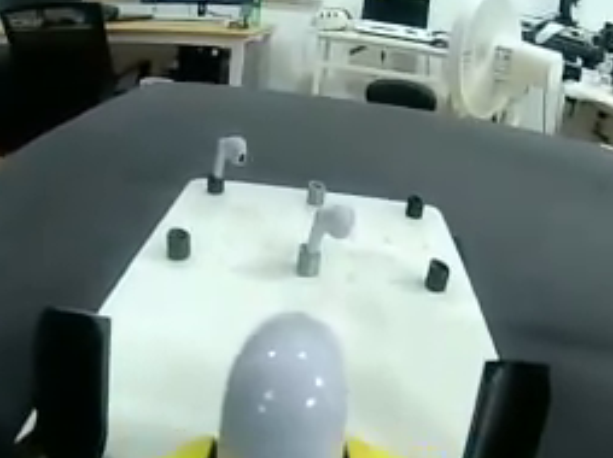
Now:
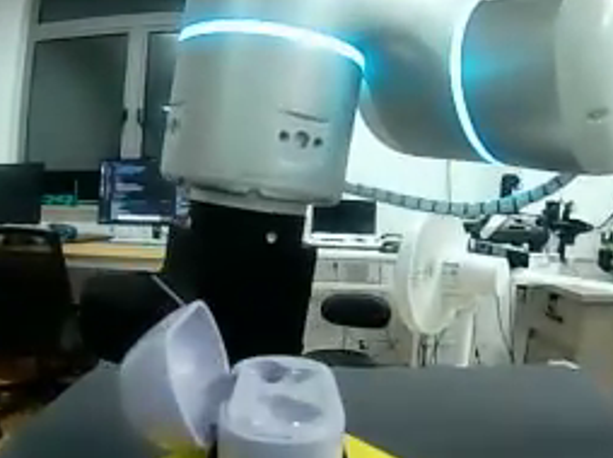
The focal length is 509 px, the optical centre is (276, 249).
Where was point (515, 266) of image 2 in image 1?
[566, 76]
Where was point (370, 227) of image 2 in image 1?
[422, 22]
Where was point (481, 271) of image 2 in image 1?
[534, 60]
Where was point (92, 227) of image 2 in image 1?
[135, 7]
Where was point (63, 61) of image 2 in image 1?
out of view
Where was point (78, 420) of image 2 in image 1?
[113, 122]
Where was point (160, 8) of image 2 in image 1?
out of view
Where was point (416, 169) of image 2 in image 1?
out of view
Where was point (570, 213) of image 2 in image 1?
out of view
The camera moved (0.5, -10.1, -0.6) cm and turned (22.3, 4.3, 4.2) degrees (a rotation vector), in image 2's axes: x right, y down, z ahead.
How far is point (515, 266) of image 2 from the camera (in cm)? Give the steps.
Match in image 1: (566, 76)
Lens distortion: too large to triangulate
Depth ≈ 170.9 cm
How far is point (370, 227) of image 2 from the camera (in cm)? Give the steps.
Match in image 1: (422, 22)
Lens distortion: too large to triangulate
Depth ≈ 254.6 cm
